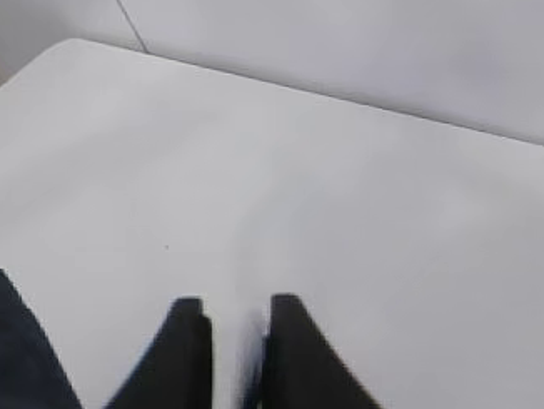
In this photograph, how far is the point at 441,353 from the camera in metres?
0.373

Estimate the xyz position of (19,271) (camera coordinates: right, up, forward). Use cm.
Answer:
(-16.8, -4.4, 54.1)

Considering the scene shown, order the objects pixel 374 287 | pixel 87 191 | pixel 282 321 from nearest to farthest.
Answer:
pixel 282 321, pixel 374 287, pixel 87 191

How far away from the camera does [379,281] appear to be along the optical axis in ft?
1.363

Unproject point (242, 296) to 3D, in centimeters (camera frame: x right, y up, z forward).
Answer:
(-1.6, -5.0, 44.5)

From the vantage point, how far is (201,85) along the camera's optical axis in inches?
24.50

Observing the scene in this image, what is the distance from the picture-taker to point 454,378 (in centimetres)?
36.1

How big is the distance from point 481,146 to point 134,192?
0.233 metres

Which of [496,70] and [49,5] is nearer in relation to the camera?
[496,70]

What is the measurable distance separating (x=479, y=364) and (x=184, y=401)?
0.294m

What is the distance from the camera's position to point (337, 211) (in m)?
0.464

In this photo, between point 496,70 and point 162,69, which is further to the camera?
point 162,69

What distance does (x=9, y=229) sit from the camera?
0.582 metres

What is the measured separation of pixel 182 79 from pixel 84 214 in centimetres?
14.5

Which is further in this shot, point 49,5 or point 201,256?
point 49,5

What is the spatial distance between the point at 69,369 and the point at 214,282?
94mm

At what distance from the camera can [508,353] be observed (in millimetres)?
360

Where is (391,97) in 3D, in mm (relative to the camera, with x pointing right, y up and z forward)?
(73, 65, 501)

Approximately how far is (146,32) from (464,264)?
0.370 metres

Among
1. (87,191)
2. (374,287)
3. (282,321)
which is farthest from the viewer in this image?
(87,191)

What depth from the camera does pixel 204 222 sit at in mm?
503

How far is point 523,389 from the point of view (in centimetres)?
34.6

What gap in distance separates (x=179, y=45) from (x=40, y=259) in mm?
209
